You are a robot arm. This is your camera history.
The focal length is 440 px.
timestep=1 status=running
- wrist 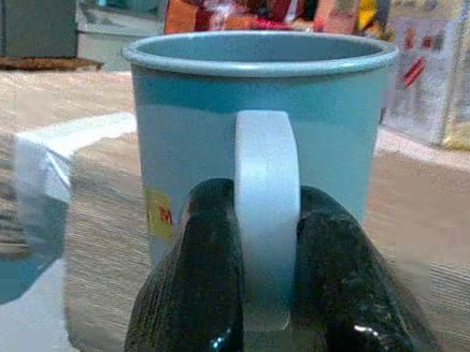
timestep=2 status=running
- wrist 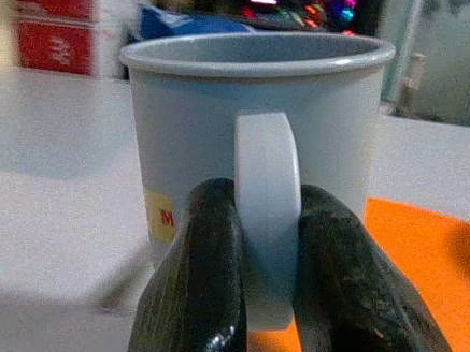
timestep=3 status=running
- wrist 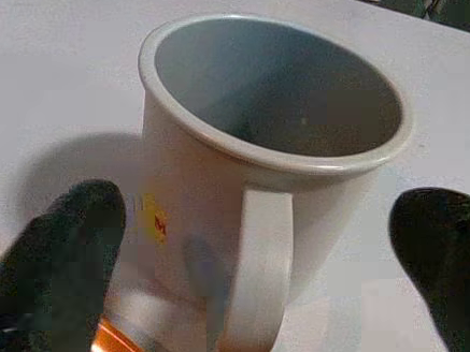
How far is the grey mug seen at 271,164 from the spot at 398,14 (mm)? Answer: The distance is about 419 mm.
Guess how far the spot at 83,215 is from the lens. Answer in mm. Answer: About 78 mm from the camera.
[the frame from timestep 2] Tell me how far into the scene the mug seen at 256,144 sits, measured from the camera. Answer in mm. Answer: The depth is 89 mm.
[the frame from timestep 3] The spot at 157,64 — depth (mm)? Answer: Around 129 mm.
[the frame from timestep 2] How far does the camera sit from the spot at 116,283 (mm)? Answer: I'd say 239 mm.
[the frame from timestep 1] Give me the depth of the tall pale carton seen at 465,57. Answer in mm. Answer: Roughly 470 mm.
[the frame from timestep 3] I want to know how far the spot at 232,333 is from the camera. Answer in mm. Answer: Maybe 99 mm.
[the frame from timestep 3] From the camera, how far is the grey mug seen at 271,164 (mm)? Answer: Around 105 mm.
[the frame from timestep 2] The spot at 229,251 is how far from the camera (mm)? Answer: 68 mm, roughly.
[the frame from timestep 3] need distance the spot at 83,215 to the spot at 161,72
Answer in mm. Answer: Approximately 70 mm.
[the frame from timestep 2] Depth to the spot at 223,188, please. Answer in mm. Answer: About 90 mm from the camera.
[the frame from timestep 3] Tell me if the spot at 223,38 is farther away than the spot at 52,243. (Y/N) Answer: Y
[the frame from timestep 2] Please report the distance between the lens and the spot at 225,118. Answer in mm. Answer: The depth is 108 mm.
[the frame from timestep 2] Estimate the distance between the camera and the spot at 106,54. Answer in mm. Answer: The spot at 106,54 sits about 814 mm away.
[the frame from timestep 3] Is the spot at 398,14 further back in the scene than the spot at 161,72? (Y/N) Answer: Y
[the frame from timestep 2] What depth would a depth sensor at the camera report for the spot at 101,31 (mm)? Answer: Around 788 mm.
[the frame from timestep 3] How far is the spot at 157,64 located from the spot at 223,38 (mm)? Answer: Roughly 37 mm.
